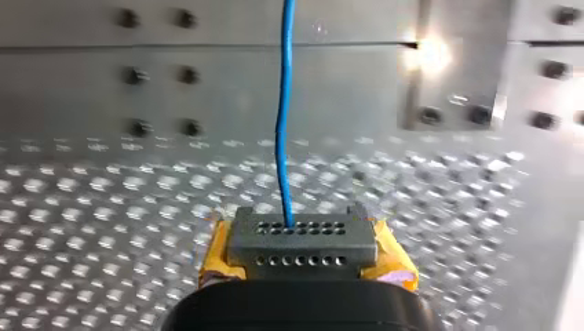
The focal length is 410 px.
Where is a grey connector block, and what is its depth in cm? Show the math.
Position in the image: (322, 250)
Edge pixels: (227, 244), (374, 241)
Size in the image = √((374 − 227)² + (244 − 241)²) = 147 px
Actual size ≈ 4.0 cm
Depth = focal length × actual size ÷ size in the image = 410 × 4.0 ÷ 147 = 11.2 cm
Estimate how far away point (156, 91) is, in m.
0.238
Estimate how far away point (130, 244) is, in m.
0.269
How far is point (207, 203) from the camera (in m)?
0.262
